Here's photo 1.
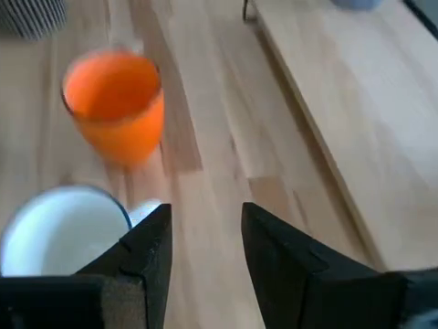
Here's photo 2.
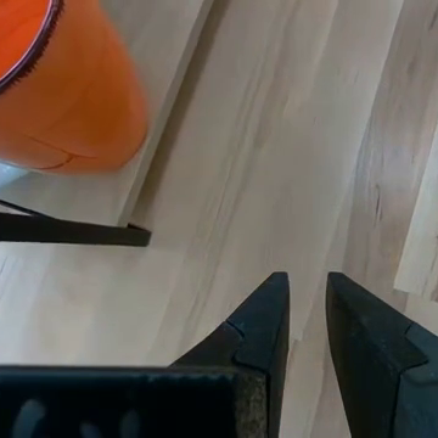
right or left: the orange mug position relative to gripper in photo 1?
Left.

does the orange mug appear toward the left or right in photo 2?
Left.

